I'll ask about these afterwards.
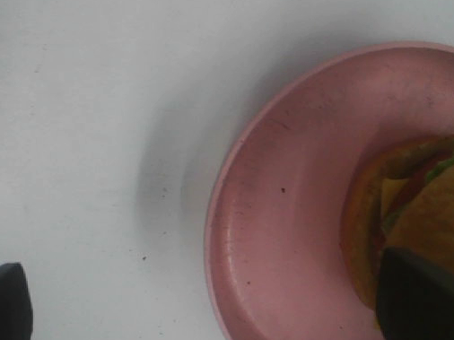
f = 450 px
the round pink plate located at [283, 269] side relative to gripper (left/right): right
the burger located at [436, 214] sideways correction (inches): right by 4.0
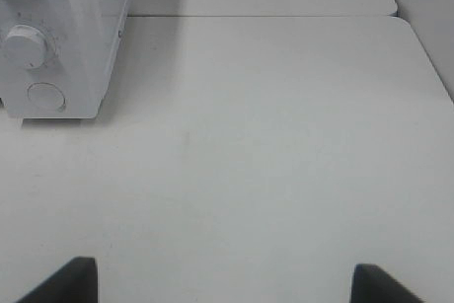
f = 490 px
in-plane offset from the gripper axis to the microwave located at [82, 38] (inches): left by 5.1, up by 0.8
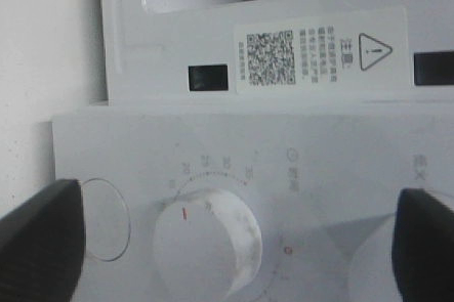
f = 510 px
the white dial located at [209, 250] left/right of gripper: left
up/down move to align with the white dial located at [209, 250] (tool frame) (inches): down by 1.7
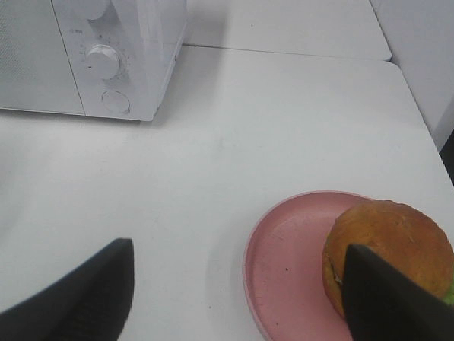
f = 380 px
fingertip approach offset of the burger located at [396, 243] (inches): 6.2
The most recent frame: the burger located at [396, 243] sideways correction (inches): right by 4.9
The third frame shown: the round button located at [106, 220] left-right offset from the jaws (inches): left by 2.3
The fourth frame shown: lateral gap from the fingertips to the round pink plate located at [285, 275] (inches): right by 1.9
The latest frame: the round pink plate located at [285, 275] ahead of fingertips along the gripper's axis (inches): 8.6
